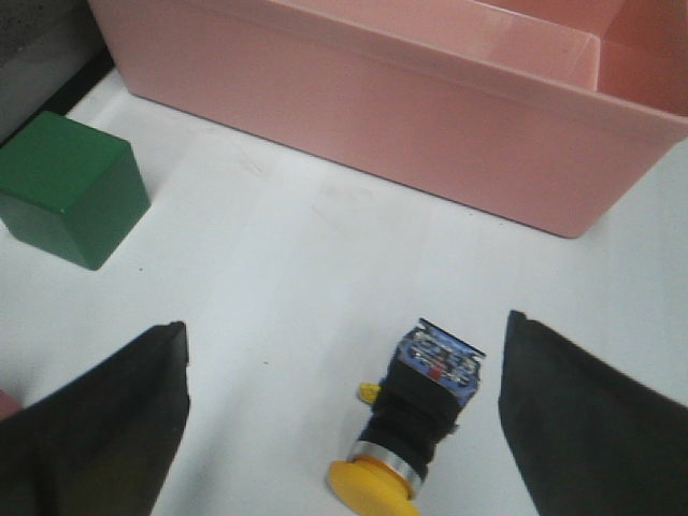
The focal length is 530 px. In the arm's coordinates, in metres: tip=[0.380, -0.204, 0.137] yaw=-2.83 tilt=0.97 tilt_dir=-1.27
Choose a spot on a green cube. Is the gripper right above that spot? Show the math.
Green cube: pixel (72, 190)
Spot straight below the gripper: (326, 476)
Offset right in the picture ≈ -0.111 m
Offset up in the picture ≈ 0.102 m
Picture right, in the arm's axes = (cos(yaw), sin(yaw)) = (cos(-2.83), sin(-2.83)) = (-0.952, -0.307)
Picture up, in the arm's axes = (-sin(yaw), cos(yaw)) = (0.307, -0.952)
Move = offset right · picture right + offset up · picture up = -0.111 · (-0.952, -0.307) + 0.102 · (0.307, -0.952) = (0.137, -0.063) m
Target = tip + move = (0.380, -0.204) + (0.137, -0.063) = (0.517, -0.267) m
Length of the move = √(0.137² + (-0.063)²) = 0.151 m
Lined up (within 0.02 m)? 0.151 ≥ 0.02, so no
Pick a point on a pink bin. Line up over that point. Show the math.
Pink bin: pixel (519, 110)
Spot straight below the gripper: (326, 476)
Offset right in the picture ≈ 0.079 m
Offset up in the picture ≈ 0.144 m
Picture right, in the arm's axes = (cos(yaw), sin(yaw)) = (cos(-2.83), sin(-2.83)) = (-0.952, -0.307)
Picture up, in the arm's axes = (-sin(yaw), cos(yaw)) = (0.307, -0.952)
Move = offset right · picture right + offset up · picture up = 0.079 · (-0.952, -0.307) + 0.144 · (0.307, -0.952) = (-0.031, -0.161) m
Target = tip + move = (0.380, -0.204) + (-0.031, -0.161) = (0.349, -0.365) m
Length of the move = √((-0.031)² + (-0.161)²) = 0.164 m
Already lined up (within 0.02 m)? 0.164 ≥ 0.02, so no
